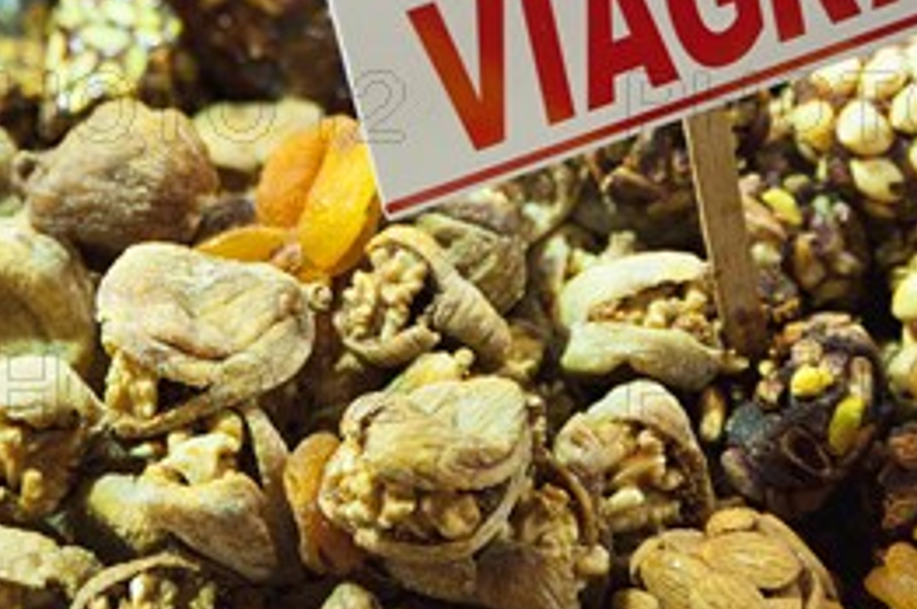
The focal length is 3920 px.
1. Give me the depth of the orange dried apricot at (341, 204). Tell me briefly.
The camera sees the orange dried apricot at (341, 204) at a depth of 36.7 inches.
